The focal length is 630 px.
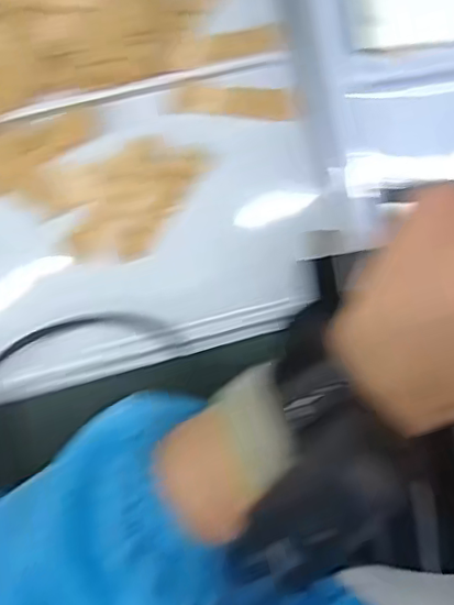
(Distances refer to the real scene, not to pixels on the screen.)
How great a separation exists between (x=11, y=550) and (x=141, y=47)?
0.279 m

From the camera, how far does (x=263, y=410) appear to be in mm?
270

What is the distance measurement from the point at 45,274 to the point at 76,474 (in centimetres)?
15.4

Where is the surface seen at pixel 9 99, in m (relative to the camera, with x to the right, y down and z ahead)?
(-0.136, -0.129, 0.399)

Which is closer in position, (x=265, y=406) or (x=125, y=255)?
(x=265, y=406)

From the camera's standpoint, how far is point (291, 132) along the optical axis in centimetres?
36.8

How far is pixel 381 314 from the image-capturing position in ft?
0.818

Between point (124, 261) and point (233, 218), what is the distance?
0.234 feet

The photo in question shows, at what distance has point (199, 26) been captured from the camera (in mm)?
386

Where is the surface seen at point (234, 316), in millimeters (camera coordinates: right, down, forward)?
(6, 5, 391)

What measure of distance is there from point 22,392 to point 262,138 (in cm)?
20.1

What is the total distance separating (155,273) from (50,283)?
6.3cm

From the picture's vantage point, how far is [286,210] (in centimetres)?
37.9

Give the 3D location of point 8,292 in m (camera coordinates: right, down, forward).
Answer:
(-0.128, -0.011, 0.402)

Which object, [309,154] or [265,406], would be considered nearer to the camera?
[265,406]

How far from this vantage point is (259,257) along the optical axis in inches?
15.18

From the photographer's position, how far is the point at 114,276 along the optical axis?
401mm

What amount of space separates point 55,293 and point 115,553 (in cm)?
17.5

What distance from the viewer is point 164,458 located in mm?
286

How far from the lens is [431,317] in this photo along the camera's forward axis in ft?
0.795
